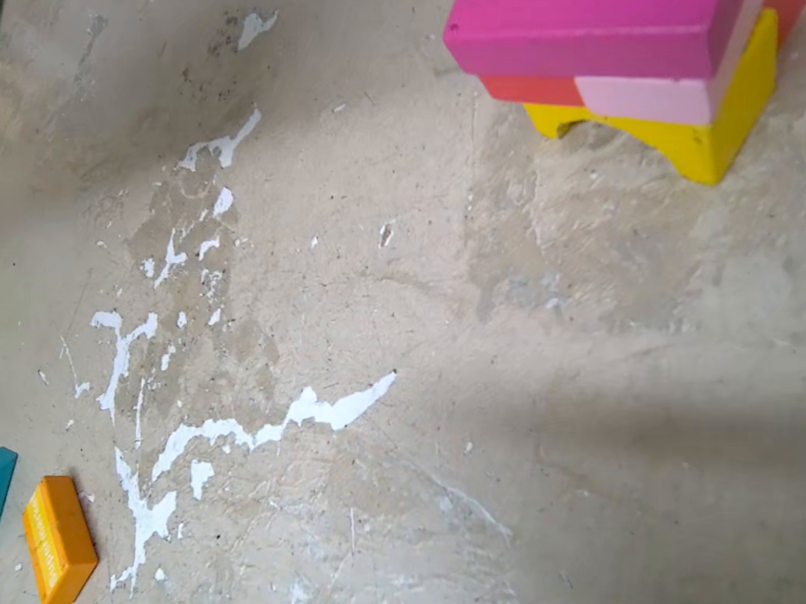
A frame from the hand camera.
[request] Counting items across the picture from one side, which side, left or right, should you count from for the orange block at (62, 550) to be counted after the magenta block at (547, 16)?
[reply] Right.
[request] If a tool must reach the magenta block at (547, 16) from the side not facing the orange block at (62, 550), is that left or right, from the camera's view?
[reply] Right.
